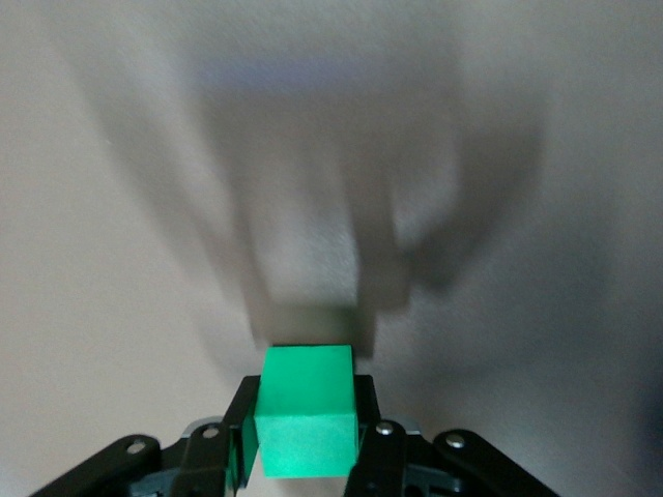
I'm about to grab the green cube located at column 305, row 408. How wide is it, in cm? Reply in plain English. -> The breadth of the green cube located at column 305, row 408 is about 3.4cm.
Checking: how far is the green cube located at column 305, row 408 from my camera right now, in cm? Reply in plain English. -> The distance from the camera to the green cube located at column 305, row 408 is 13.8cm.
